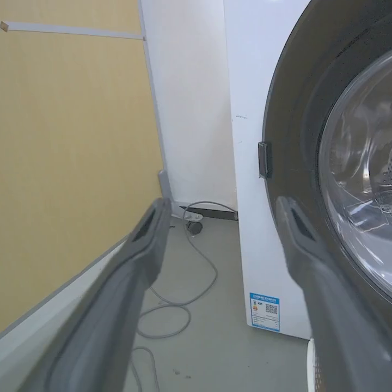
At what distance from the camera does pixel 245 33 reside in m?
0.38

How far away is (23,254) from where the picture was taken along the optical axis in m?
0.75

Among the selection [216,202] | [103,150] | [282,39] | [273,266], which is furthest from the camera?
[216,202]

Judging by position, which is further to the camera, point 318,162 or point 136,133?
point 136,133

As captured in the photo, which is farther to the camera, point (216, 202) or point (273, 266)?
point (216, 202)

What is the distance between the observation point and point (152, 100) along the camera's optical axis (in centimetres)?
107.6

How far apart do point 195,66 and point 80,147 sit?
0.49 metres

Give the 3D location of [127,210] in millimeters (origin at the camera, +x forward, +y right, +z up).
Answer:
(1052, -259, -56)

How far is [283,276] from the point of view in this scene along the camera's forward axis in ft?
1.78

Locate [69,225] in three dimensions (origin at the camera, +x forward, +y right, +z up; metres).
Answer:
(0.851, -0.378, -0.087)

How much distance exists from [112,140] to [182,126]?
0.955ft

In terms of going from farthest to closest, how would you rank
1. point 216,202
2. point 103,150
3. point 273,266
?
point 216,202, point 103,150, point 273,266

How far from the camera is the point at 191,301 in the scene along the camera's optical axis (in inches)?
32.11

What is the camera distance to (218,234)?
1.12 metres

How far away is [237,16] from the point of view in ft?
1.24

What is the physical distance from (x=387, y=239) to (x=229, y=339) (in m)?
0.45

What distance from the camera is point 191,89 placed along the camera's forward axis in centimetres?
101.4

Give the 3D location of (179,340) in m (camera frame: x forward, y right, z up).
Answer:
(0.704, -0.042, -0.374)

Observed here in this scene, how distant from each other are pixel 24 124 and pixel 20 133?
0.03m

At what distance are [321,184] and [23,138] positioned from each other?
0.70 m

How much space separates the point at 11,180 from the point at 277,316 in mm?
713

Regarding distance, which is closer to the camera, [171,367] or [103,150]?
[171,367]

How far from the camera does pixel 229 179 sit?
1.11 m
